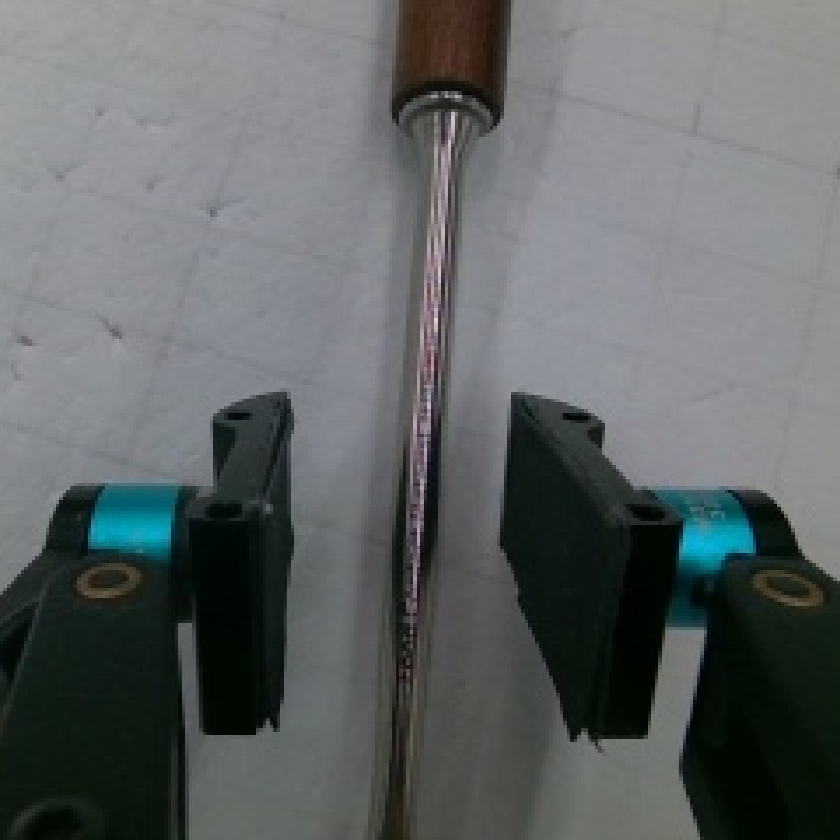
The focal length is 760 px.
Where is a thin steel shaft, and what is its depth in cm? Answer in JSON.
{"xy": [446, 117], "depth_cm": 11.1}
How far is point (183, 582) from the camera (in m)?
0.076
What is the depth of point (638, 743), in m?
0.110
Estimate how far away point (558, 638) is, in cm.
8.0
